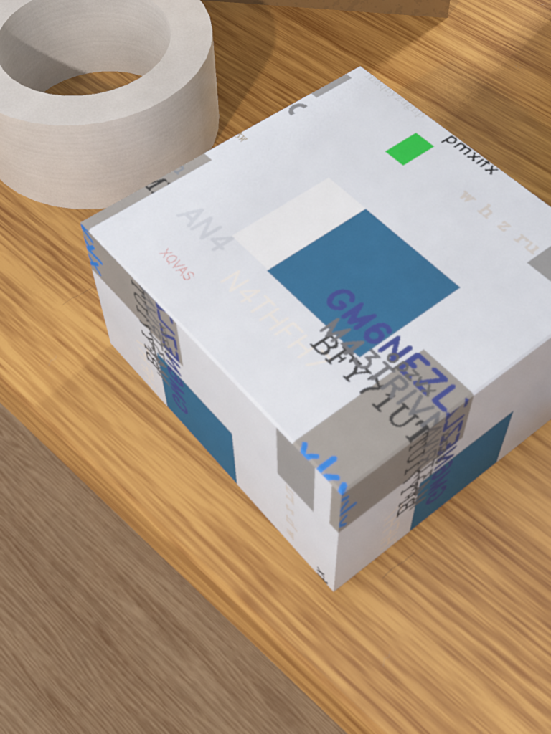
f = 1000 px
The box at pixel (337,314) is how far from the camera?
approximately 31.7 centimetres
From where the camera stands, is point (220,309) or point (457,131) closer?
point (220,309)
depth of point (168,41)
approximately 45.6 centimetres
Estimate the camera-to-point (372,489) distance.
approximately 29.6 centimetres
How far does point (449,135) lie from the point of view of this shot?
approximately 36.3 centimetres
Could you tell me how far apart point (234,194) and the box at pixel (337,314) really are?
approximately 6.3 centimetres
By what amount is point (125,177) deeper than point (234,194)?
approximately 8.4 centimetres
